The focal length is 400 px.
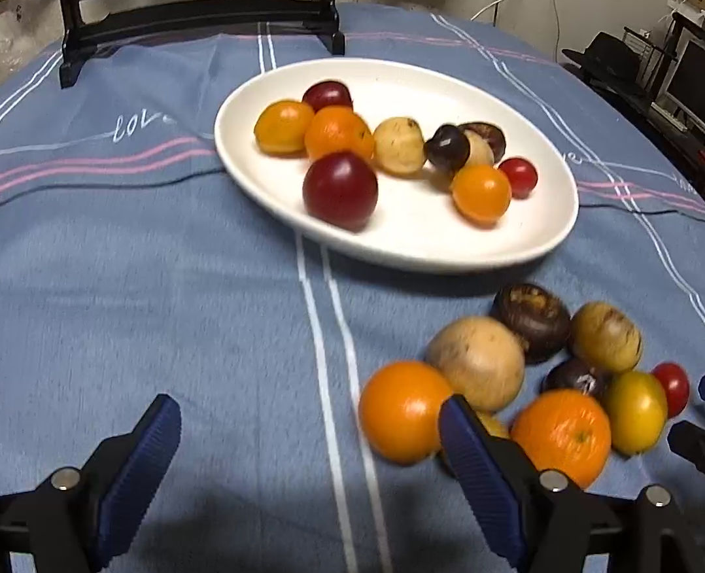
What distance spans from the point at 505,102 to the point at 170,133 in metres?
0.348

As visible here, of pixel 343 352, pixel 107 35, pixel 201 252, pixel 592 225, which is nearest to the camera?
pixel 343 352

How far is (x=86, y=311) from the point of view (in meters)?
0.170

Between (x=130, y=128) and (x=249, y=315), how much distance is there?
206 millimetres

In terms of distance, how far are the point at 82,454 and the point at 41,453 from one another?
21mm

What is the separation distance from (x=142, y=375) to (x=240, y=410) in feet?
0.157

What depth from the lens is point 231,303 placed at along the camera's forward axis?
0.187 m

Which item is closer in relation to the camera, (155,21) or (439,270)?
(439,270)

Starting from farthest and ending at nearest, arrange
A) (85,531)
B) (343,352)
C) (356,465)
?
(343,352), (356,465), (85,531)

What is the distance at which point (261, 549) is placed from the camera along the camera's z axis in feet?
0.400

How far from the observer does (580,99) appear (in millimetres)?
458

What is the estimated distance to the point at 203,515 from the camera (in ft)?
0.411

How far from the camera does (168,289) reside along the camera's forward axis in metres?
0.187

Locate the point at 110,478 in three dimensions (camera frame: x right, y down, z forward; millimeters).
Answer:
(-49, 40, 65)

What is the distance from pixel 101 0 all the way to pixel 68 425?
121.8 centimetres

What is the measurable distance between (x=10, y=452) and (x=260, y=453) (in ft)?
0.381

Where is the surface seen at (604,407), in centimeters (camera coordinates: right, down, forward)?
(12.4, 5.7, 16.1)

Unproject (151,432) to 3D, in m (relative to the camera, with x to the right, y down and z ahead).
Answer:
(-0.049, 0.037, 0.087)

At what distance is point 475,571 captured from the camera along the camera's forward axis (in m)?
0.125

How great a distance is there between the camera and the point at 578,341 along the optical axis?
184 millimetres

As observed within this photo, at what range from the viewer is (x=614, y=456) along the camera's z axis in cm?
16.1

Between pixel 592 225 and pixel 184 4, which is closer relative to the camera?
pixel 592 225

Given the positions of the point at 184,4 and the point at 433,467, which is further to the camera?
the point at 184,4
